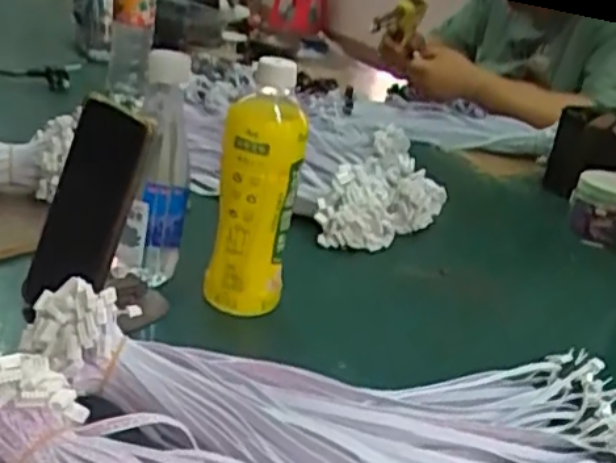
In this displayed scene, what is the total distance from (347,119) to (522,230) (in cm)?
35.5

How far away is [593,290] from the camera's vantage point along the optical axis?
0.789 metres

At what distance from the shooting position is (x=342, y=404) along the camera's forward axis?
0.499 m

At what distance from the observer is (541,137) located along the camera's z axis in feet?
3.636

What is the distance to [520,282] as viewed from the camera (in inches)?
30.67

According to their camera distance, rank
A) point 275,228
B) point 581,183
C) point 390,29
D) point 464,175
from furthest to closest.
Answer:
1. point 390,29
2. point 464,175
3. point 581,183
4. point 275,228

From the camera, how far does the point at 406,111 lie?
1192 millimetres

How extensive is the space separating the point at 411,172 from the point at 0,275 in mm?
424

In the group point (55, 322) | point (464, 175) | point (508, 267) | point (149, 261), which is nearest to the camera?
point (55, 322)

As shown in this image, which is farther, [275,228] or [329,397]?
[275,228]

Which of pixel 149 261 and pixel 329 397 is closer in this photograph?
pixel 329 397

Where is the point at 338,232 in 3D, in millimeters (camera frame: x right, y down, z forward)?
(30, 1, 771)

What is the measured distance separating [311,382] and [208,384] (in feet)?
0.247

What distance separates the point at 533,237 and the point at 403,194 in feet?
0.557

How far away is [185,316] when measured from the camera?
63.7 centimetres

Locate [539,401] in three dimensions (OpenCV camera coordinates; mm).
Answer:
(162, 119, 544)

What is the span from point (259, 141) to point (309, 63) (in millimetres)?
1065

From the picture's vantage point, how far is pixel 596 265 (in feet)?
2.775

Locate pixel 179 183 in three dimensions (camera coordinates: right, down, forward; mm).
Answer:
(-109, -40, 652)

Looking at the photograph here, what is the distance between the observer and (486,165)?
1.106m

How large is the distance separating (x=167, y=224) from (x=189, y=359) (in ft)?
0.635

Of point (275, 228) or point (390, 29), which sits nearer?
point (275, 228)

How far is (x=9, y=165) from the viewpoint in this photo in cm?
77.4
